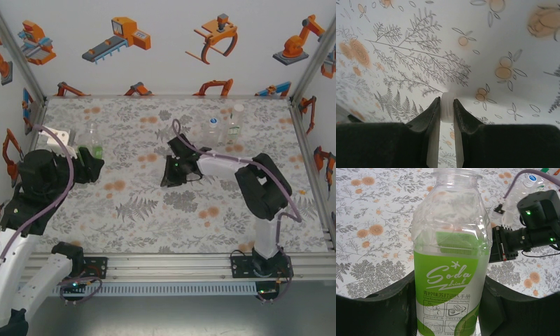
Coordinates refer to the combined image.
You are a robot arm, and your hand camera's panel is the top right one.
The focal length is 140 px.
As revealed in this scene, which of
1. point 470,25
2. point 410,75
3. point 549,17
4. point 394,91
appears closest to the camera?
point 549,17

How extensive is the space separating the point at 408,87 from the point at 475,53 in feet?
0.39

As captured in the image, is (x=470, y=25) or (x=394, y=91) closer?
(x=470, y=25)

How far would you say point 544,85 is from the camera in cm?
10.3

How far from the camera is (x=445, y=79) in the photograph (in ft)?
0.50

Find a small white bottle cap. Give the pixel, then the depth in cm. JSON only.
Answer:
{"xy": [447, 109], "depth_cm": 14.3}

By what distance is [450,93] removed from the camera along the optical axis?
0.512ft

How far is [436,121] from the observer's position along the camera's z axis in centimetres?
8.4

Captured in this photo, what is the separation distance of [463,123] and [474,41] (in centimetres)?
6.7

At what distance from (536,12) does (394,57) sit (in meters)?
0.15

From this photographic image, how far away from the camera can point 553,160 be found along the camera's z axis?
0.03m

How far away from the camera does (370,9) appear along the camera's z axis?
15.3 centimetres

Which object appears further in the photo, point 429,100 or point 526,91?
point 429,100

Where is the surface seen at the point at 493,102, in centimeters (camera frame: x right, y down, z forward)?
(4.4, 1.9, 13.5)

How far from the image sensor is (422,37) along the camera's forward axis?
0.450 feet

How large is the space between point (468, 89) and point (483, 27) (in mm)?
63

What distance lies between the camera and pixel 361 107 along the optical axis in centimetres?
35.4

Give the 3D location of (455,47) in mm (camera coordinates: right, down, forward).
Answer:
(6, -32, 125)
